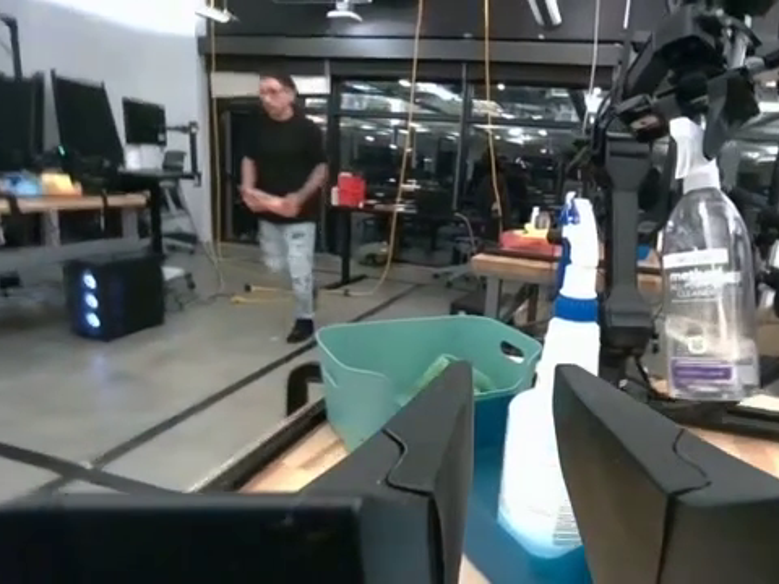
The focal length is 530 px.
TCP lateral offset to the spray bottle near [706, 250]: 20.3 centimetres right.
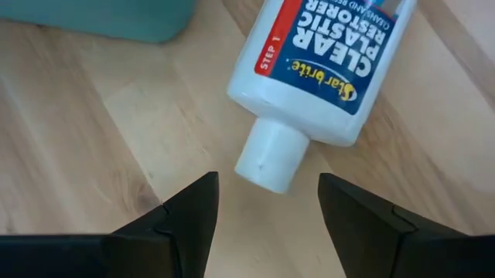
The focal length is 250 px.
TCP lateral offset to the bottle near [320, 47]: 1.9 centimetres right.
